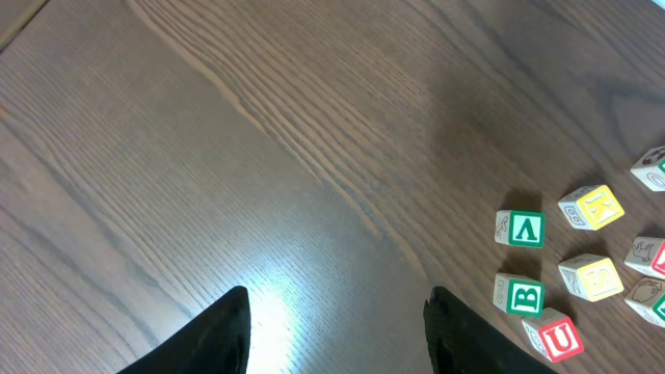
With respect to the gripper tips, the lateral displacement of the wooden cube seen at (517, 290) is sixteen centimetres to the right.
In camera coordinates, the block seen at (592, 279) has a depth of twenty-nine centimetres.
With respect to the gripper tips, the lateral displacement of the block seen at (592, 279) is twenty-two centimetres to the right.
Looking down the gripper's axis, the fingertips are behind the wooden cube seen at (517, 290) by fifteen centimetres.
